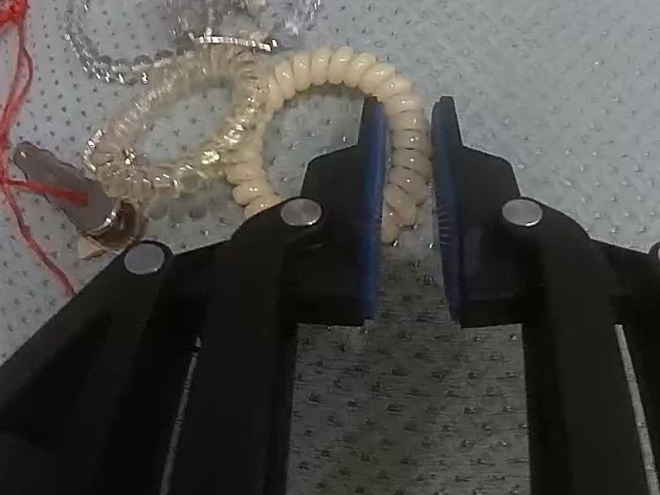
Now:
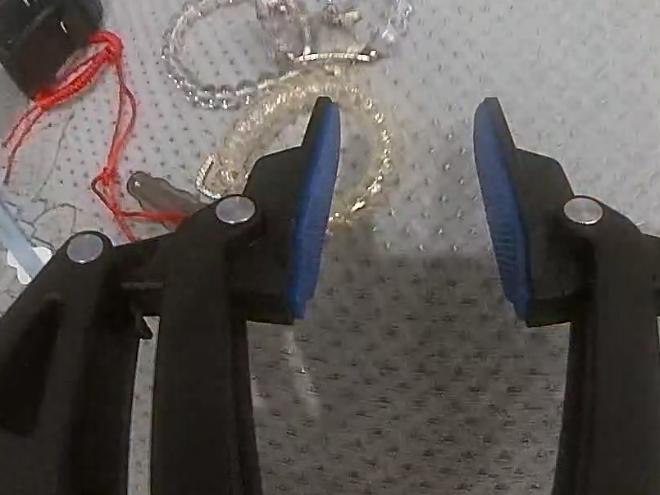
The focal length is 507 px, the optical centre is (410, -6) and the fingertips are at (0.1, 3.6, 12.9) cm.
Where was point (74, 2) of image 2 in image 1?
out of view
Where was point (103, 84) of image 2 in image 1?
[4, 44]
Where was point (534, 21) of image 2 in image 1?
[445, 30]
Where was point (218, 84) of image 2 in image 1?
[116, 56]
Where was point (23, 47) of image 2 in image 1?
out of view
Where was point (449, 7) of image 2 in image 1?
[360, 6]
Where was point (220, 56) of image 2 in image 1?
[122, 29]
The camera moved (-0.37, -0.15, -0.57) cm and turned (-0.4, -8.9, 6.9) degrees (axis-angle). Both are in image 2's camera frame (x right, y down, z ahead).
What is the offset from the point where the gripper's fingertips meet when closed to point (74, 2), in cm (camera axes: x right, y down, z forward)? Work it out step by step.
Match in image 1: out of view, so can't triangulate
Depth ≈ 18.3 cm
Right of the camera ≈ -14.5 cm
Down from the camera ≈ 0.3 cm
From the fingertips = (right, down, depth) - fingertips = (-14.5, 0.3, 18.3) - (0.1, 3.6, 12.9) = (-14.6, -3.3, 5.4) cm
Between the fingers? no
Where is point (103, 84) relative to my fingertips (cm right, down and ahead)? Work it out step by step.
Match in image 1: (4, 44)
Lens distortion: too large to triangulate
Depth ≈ 17.5 cm
Right of the camera ≈ -12.4 cm
Down from the camera ≈ 3.6 cm
From the fingertips = (right, down, depth) - fingertips = (-12.4, 3.6, 17.5) - (0.1, 3.6, 12.9) = (-12.5, 0.0, 4.6) cm
Between the fingers? no
